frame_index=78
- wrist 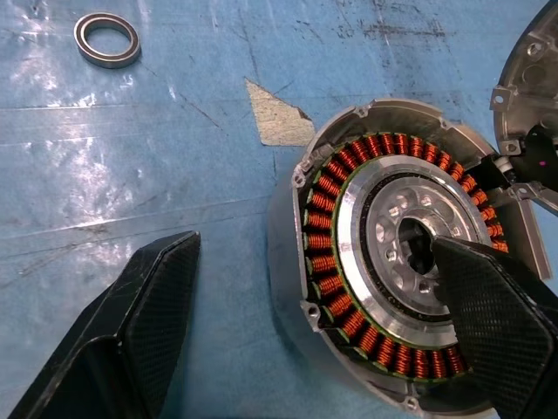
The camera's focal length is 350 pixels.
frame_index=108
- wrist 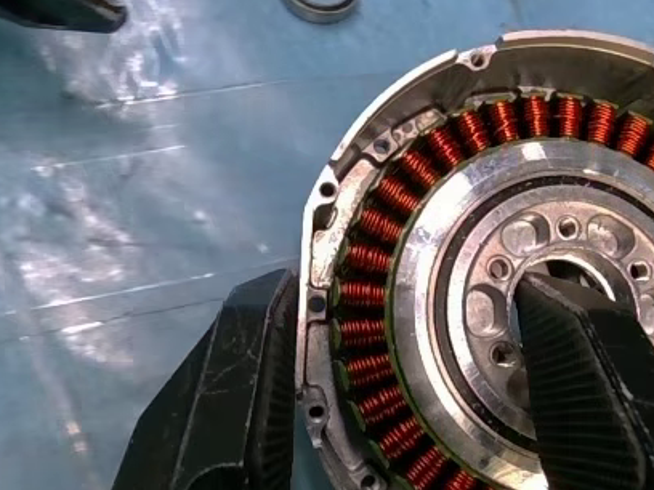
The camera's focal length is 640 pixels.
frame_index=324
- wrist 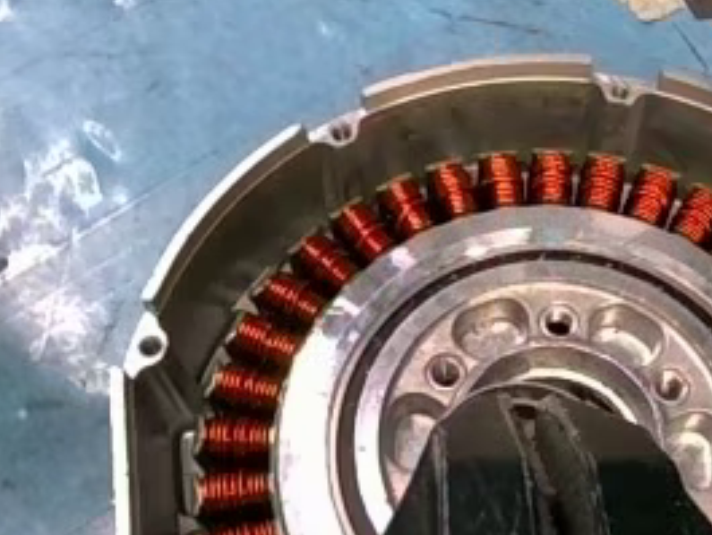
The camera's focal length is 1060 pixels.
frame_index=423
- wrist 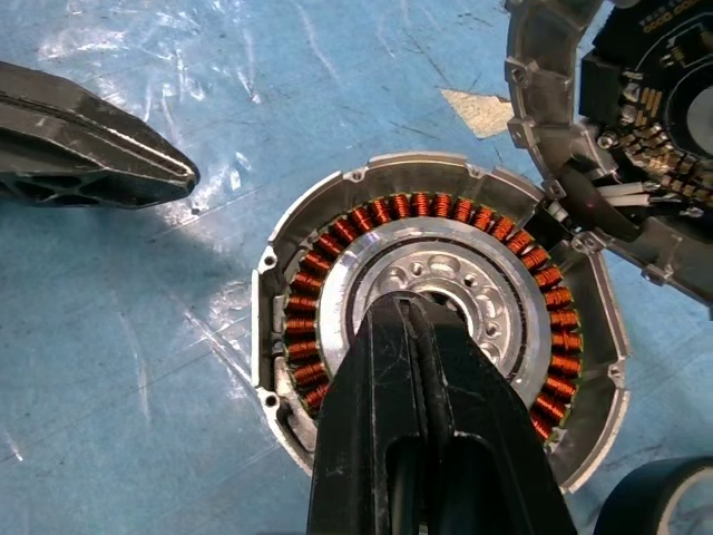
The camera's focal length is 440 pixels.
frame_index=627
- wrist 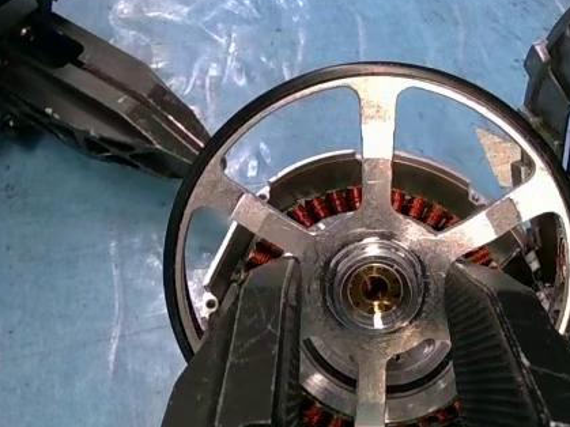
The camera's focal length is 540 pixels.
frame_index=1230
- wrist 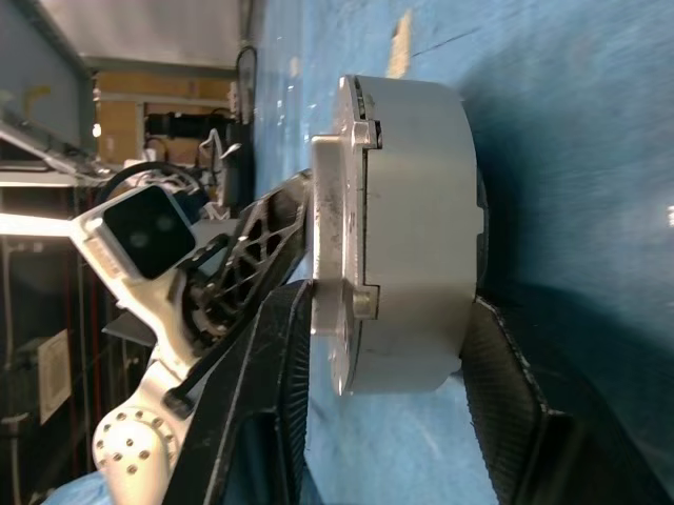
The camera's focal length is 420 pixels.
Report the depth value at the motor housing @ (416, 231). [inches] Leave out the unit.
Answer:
3.2
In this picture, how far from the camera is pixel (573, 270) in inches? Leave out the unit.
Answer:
3.3
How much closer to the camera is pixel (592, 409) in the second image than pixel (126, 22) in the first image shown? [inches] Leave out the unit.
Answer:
2.0
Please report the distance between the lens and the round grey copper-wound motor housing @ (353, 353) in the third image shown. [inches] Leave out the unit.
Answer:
4.7
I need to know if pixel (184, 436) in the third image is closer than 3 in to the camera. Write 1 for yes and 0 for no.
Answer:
0
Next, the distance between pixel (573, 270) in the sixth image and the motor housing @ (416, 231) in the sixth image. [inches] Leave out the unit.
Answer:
1.3
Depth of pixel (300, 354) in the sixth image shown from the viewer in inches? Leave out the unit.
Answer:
2.9
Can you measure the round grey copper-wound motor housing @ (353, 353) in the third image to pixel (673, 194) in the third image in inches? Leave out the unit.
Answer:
1.8
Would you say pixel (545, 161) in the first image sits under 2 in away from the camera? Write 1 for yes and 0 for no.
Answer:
0
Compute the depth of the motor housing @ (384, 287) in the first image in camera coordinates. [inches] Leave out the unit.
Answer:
3.8
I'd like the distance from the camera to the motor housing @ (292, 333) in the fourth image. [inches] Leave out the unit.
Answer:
4.4
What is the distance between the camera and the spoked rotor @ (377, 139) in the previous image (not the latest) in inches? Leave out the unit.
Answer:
4.0
